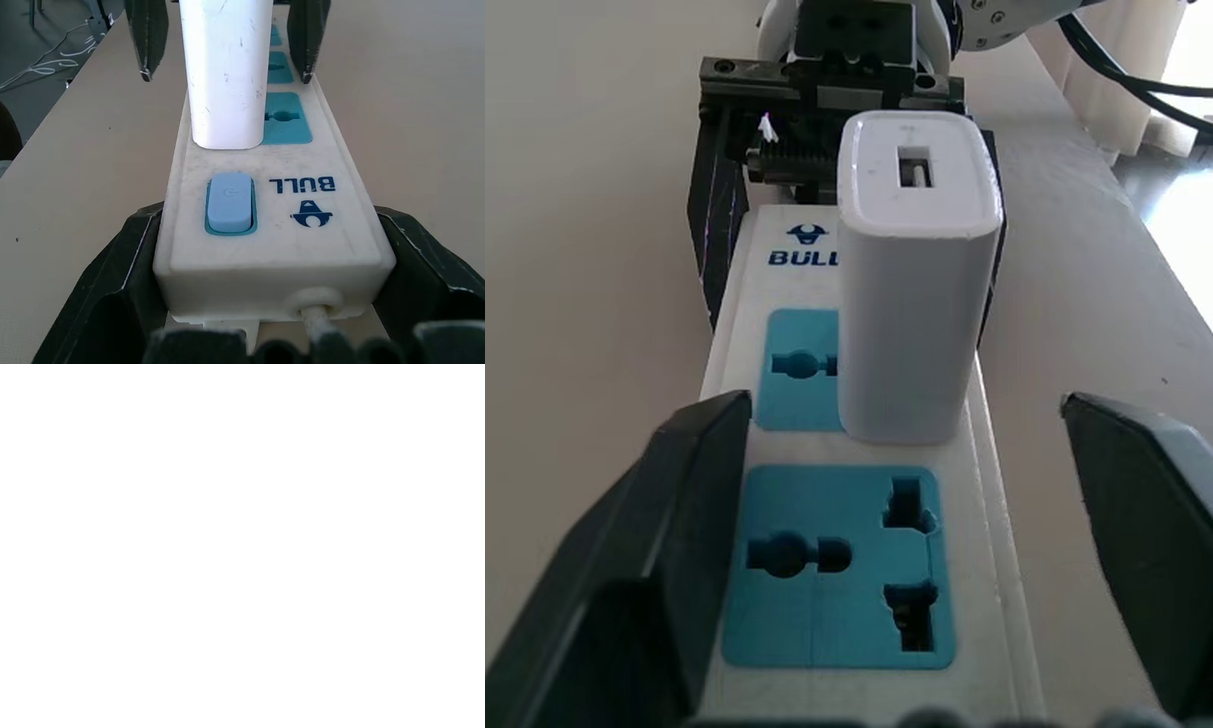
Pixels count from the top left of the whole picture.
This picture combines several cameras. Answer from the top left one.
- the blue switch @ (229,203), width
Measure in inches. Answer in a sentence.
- The physical width of the blue switch @ (229,203) comes out to 0.5 in.
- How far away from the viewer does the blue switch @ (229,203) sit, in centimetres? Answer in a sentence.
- Looking through the camera, the blue switch @ (229,203) is about 7.3 cm away.
